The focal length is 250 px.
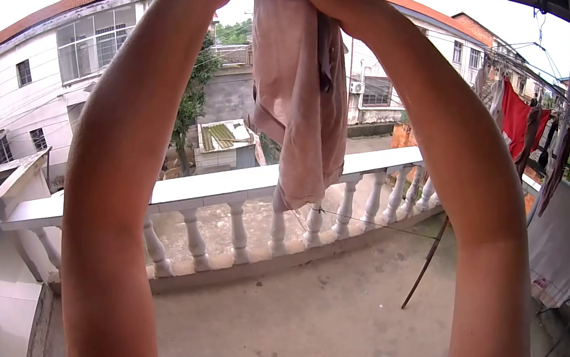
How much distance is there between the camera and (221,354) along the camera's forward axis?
116.2 cm

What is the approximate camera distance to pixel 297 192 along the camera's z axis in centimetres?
29.2

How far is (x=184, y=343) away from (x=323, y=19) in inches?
64.81

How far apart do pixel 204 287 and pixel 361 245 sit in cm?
128.2

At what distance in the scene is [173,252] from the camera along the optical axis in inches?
216.26

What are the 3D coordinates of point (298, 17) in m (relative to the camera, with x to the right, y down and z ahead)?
(0.016, -0.162, 0.217)

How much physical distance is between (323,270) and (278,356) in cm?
74.2

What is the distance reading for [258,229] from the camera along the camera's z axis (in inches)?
243.95

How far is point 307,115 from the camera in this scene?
0.249 m

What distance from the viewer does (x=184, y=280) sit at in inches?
59.08

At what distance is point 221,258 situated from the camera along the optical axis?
1560 mm

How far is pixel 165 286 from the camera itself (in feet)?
4.799

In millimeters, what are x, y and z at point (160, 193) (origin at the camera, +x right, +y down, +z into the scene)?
(-634, 81, 1174)

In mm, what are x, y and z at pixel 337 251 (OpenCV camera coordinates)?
(412, 571, 1888)

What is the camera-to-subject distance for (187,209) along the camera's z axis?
4.084ft
